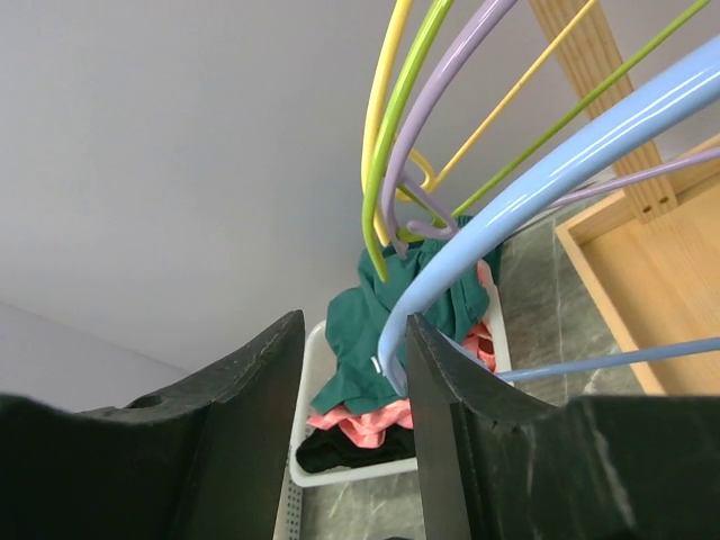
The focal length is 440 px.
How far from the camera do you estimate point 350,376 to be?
0.635 m

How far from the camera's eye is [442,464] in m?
0.068

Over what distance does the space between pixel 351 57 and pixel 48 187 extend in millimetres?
455

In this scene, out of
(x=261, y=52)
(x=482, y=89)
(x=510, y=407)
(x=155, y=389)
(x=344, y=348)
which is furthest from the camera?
(x=155, y=389)

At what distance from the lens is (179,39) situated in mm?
473

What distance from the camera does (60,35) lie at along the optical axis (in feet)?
1.525

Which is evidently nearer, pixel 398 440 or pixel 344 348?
pixel 398 440

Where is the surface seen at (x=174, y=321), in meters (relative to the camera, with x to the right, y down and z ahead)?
(-0.375, 0.103, 0.852)

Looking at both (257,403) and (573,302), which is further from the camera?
(573,302)

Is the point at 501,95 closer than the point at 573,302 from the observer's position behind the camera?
Yes

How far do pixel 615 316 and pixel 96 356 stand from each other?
89.8cm

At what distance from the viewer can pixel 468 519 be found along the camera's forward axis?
0.062 m

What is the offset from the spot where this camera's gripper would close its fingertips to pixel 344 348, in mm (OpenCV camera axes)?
(-31, 104, 524)

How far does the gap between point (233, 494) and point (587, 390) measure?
539 millimetres

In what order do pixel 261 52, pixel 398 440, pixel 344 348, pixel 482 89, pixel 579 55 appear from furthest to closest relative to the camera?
pixel 344 348 → pixel 398 440 → pixel 482 89 → pixel 261 52 → pixel 579 55

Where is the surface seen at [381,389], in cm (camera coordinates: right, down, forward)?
(1.8, 16.9, 61.1)

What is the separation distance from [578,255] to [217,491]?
1.884ft

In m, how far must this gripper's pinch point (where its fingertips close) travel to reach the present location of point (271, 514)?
0.064

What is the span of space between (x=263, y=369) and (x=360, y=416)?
54.7 centimetres

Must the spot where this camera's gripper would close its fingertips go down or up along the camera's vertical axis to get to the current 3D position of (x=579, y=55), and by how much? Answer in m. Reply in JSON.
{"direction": "up", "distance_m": 0.211}

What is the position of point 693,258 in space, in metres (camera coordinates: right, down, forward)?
(0.380, -0.011, 0.512)

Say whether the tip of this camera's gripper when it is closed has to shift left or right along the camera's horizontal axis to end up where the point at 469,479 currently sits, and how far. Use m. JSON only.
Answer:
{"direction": "right", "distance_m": 0.018}

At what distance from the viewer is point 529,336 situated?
60.7 cm

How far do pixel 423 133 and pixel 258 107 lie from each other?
8.26 inches

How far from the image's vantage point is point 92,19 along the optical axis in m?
0.455

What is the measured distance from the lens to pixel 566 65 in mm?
405

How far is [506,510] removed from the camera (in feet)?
0.158
